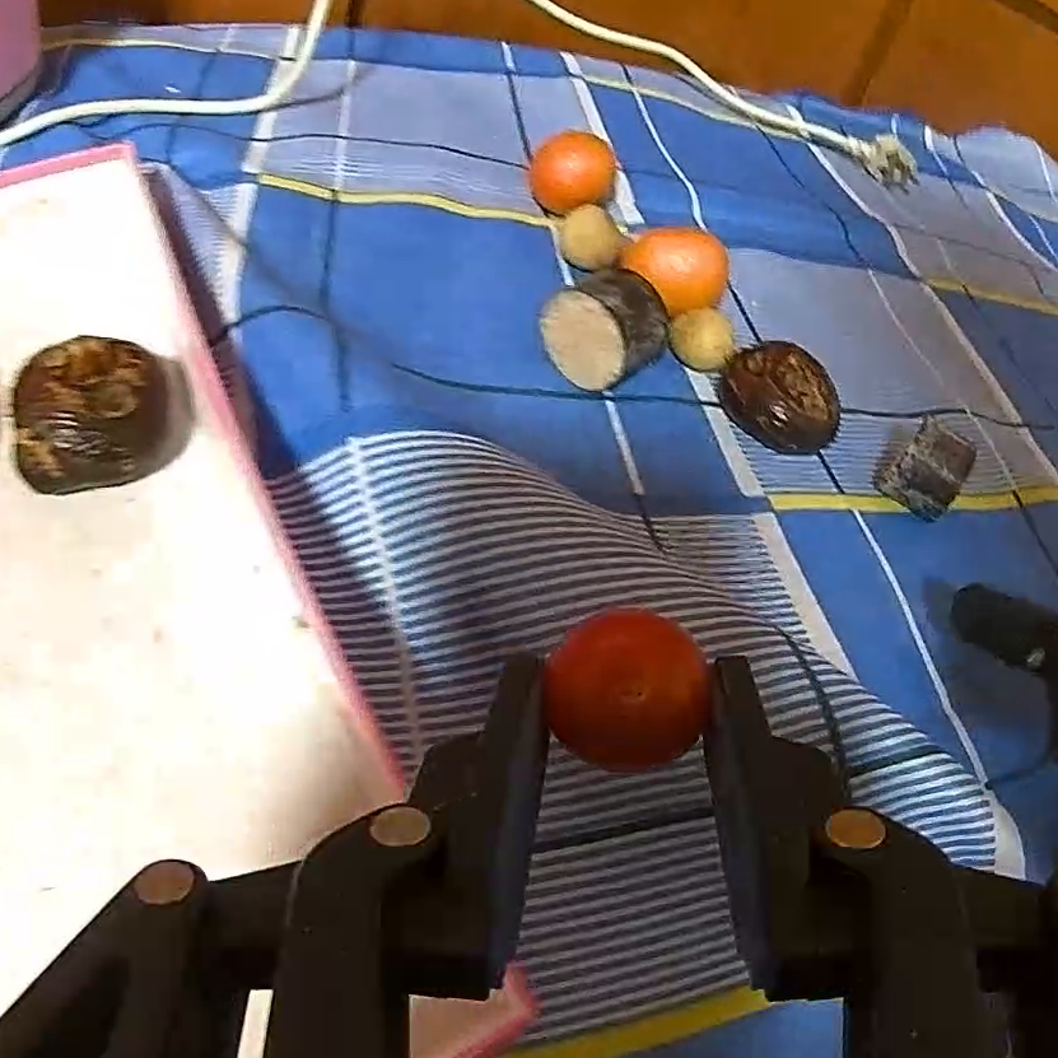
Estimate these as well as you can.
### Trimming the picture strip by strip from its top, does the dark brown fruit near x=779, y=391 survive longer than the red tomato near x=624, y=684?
no

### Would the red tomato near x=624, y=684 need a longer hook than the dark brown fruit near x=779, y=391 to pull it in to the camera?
no

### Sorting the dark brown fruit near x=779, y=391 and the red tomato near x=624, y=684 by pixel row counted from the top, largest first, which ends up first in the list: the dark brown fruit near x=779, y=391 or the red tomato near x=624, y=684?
the red tomato

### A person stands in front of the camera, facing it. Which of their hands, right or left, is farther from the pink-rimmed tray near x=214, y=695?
left

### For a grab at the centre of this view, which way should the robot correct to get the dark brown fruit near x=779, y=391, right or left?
right

